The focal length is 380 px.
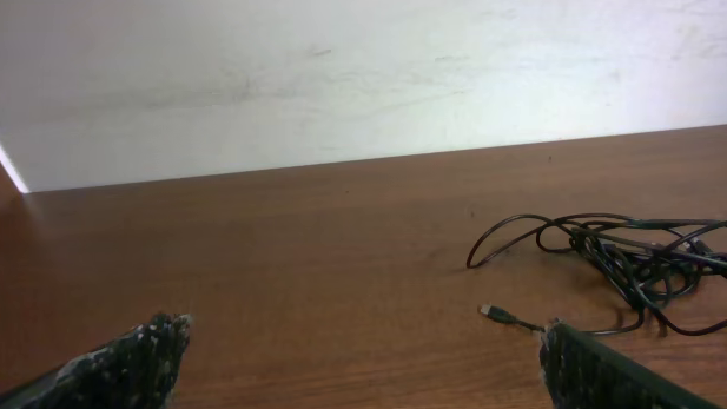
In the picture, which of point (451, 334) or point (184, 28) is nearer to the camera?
point (451, 334)

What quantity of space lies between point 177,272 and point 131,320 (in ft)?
0.220

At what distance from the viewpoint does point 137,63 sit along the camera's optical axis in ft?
1.797

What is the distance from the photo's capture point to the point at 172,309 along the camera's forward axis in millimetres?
359

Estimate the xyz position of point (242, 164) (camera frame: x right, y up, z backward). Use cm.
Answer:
(-19.8, 6.5, -62.9)

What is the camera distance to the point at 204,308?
357mm

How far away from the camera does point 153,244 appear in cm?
46.1

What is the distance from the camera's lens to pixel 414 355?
0.955 ft

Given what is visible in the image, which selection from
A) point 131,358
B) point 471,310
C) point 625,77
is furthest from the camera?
point 625,77

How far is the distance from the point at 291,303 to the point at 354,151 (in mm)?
329

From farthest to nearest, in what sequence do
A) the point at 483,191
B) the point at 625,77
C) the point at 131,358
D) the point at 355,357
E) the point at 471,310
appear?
the point at 625,77
the point at 483,191
the point at 471,310
the point at 355,357
the point at 131,358

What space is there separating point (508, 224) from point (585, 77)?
0.318 m

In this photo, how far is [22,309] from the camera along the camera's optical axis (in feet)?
1.244

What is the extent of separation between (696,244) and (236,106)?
1.920 ft

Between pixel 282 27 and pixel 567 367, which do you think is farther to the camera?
pixel 282 27

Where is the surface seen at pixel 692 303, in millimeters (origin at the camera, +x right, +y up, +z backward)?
(271, -82, -307)

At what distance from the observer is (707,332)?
28.2 cm

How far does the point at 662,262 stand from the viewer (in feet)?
1.039

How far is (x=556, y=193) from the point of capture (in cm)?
47.7

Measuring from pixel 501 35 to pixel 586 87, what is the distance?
0.165 meters

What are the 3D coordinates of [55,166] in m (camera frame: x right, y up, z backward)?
(-0.497, 0.061, -0.620)

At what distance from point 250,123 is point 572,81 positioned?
1.644 feet
